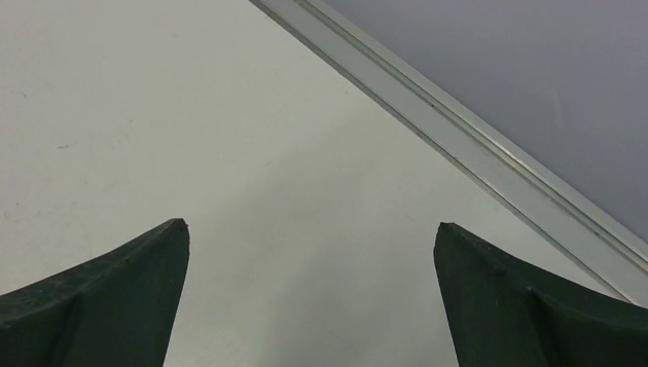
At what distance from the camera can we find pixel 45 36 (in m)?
0.348

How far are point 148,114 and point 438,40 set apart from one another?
220mm

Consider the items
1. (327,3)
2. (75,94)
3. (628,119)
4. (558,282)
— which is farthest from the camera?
(327,3)

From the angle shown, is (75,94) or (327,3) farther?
(327,3)

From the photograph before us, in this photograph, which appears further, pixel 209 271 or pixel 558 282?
pixel 209 271

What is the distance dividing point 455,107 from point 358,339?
18.3 cm

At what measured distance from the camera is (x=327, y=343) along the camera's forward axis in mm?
240

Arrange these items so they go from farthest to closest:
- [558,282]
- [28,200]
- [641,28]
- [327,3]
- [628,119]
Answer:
[327,3] → [28,200] → [628,119] → [641,28] → [558,282]

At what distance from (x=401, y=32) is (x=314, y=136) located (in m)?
0.130

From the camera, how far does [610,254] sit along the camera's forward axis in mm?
273

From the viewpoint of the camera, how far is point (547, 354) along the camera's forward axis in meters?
0.079

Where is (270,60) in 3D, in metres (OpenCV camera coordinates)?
(-0.041, -0.093, 0.334)

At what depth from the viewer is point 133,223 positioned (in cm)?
27.3

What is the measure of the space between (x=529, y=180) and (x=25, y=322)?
0.296 m

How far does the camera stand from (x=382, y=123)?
12.05 inches

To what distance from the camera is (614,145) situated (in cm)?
27.8

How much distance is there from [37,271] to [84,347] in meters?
0.215

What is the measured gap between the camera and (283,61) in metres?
0.333

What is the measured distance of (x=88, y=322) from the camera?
85mm

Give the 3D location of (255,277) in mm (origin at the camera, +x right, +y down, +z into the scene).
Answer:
(-39, 53, 257)

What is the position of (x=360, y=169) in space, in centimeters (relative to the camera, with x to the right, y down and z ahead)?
(2.3, -0.9, 28.9)

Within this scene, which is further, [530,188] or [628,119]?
[530,188]

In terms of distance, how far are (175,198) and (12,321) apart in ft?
0.720
